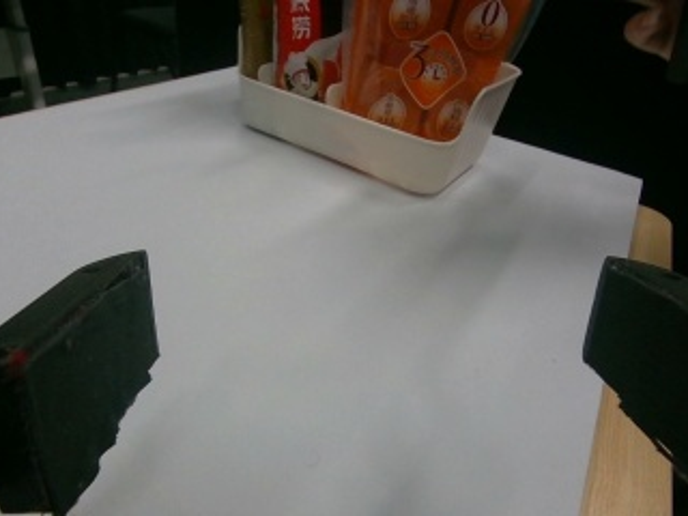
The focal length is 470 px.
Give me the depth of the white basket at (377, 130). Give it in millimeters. 374
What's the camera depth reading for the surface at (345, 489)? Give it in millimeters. 182
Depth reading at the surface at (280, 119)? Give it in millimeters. 423
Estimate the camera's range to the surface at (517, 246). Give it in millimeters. 353
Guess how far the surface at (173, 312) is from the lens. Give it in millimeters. 243
